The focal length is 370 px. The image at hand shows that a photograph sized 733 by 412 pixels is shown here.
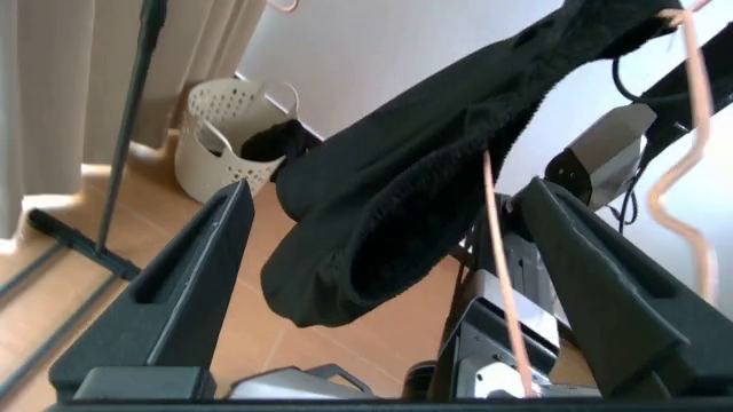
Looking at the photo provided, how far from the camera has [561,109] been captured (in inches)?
57.49

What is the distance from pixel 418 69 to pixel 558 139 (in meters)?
0.643

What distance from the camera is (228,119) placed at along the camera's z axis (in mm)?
1420

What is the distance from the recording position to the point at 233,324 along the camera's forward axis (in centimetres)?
118.3

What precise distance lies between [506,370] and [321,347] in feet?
3.097

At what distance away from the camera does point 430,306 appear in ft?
5.440

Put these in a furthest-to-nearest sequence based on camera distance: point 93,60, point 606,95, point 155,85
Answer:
point 606,95
point 155,85
point 93,60

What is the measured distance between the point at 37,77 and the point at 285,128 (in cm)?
74.9

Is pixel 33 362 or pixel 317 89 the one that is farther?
pixel 317 89

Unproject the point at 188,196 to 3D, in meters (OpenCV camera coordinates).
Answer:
(-0.627, -0.035, 1.333)

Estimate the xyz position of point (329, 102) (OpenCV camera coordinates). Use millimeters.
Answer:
(-157, -477, 1713)

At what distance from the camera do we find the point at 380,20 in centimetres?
145.5

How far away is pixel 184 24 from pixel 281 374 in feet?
2.964

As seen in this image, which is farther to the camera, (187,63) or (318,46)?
(318,46)

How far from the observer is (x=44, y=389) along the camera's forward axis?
0.842 m

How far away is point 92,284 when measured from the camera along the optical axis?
3.306 ft

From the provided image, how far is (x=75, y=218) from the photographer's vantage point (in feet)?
3.522

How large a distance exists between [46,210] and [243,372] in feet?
2.381

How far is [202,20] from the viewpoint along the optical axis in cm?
94.2

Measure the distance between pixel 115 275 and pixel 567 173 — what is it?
3.786ft

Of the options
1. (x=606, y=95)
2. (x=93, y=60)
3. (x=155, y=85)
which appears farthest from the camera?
(x=606, y=95)

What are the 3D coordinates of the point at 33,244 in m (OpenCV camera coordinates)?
(-0.885, 0.103, 0.992)

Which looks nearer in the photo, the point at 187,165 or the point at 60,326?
the point at 60,326
